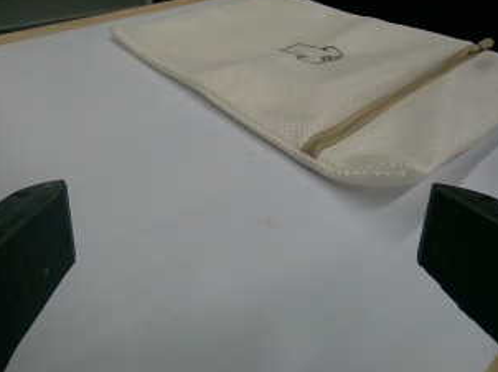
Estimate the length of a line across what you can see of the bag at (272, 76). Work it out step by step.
Real span ≈ 38.5 cm
Edges: (116, 38), (494, 130)
Span in pixels = √((494 - 116)² + (130 - 38)²) = 389 px
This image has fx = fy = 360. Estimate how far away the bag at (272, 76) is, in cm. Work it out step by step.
Depth = focal length · real span / span in pixels = 360 · 38.5 / 389 = 35.6 cm
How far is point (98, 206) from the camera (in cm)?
23.4
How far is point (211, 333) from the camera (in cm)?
17.5
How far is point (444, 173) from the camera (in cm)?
26.7
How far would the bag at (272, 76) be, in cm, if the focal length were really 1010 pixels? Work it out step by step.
Depth = focal length · real span / span in pixels = 1010 · 38.5 / 389 = 100.0 cm
